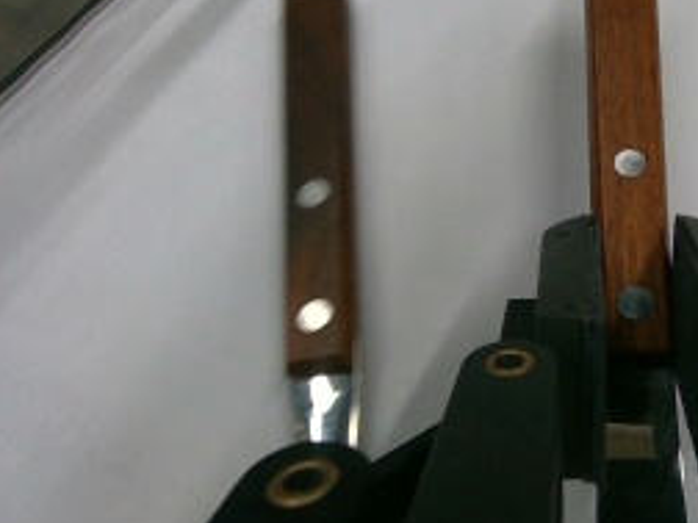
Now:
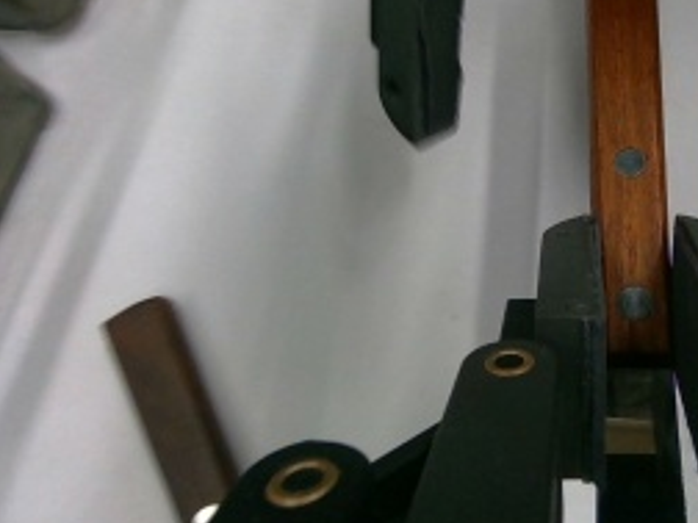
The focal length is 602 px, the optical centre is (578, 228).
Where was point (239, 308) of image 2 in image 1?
[409, 35]
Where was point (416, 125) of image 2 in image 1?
moved
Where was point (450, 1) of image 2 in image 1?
moved
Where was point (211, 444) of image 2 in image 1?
[340, 133]
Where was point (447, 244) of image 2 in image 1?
hidden
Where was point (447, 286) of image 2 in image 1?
hidden
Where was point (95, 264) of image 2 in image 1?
out of view
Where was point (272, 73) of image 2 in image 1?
out of view
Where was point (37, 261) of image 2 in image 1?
out of view
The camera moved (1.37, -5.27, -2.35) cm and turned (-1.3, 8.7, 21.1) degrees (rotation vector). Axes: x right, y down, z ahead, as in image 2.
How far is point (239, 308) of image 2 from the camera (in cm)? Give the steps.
Same point in image 1: (409, 35)
Lens distortion: small
Without the rotation = (409, 35) rotated by (1.3, -8.7, -21.1) degrees = (239, 104)
Parallax in y = 104 − 308 = -204 px
Pixels from centre = 104 − 228 = -124 px
Depth = (focal length × move down − pixels from centre × move ahead) / parallax = (602 × (-5.27) − (-124) × (-2.35)) / (-204) = (-3172.54 − 291.4) / (-204) = -3463.94 / (-204) = 17.0 cm
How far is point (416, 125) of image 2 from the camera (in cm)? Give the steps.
Same point in image 1: it moved, so can't triangulate
Depth by eye ≈ 11.7 cm
